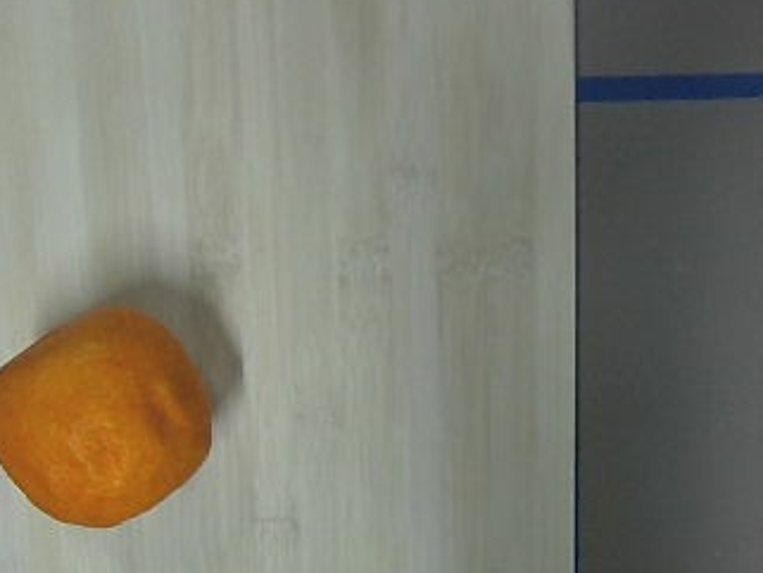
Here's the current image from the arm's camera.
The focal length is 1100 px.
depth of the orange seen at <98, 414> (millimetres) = 336
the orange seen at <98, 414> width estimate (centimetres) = 6
